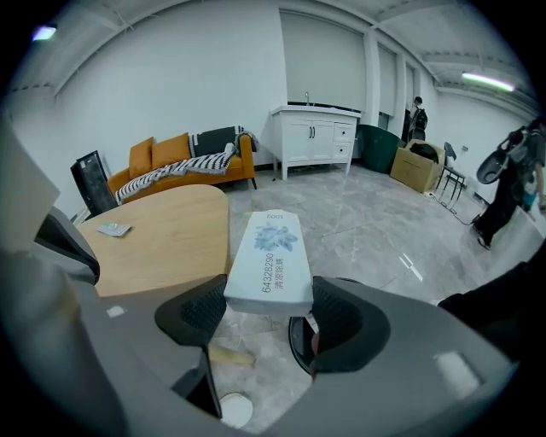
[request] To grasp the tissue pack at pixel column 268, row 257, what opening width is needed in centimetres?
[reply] Looks like 6.0 centimeters.
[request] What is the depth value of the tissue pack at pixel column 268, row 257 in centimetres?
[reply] 10.4 centimeters or so.
